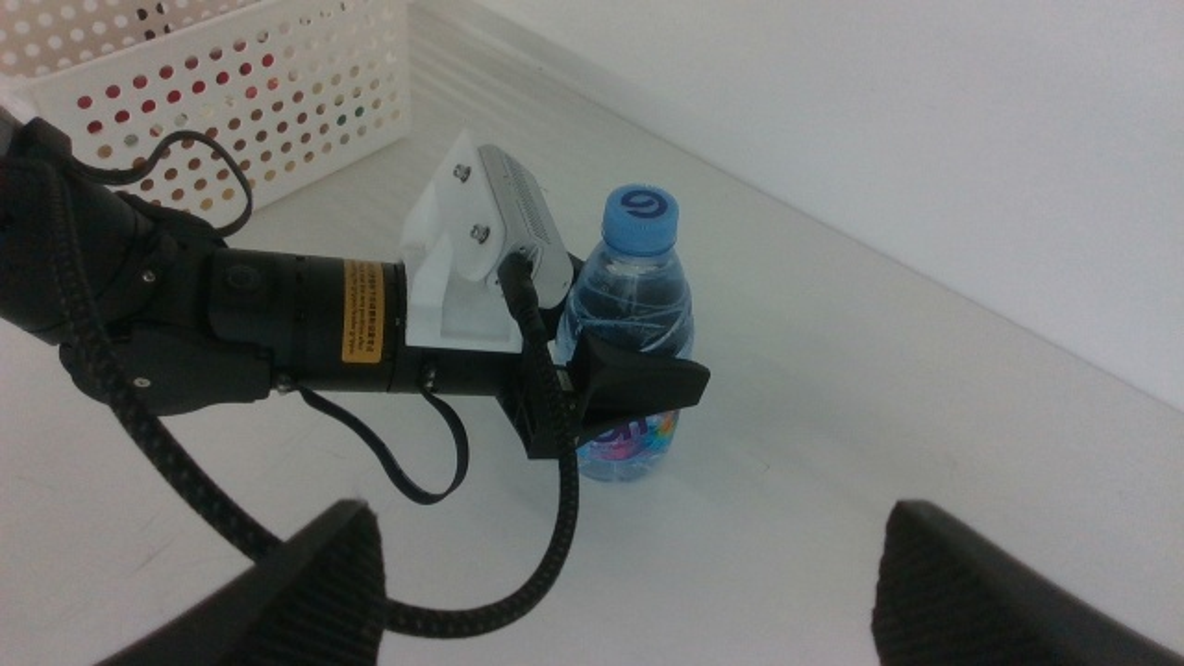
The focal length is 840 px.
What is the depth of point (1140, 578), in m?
0.424
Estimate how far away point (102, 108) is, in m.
0.435
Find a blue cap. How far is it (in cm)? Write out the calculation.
Position in the image: (639, 206)
Edge pixels: (604, 219), (676, 219)
Span in pixels = 676 - 604 = 72 px
Actual span: about 2.8 cm
Distance from the camera = focal length * actual span / span in pixels = 840 * 2.8 / 72 = 32.7 cm
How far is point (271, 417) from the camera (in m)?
0.468
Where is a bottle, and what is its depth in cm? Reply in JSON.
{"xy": [631, 293], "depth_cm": 34.2}
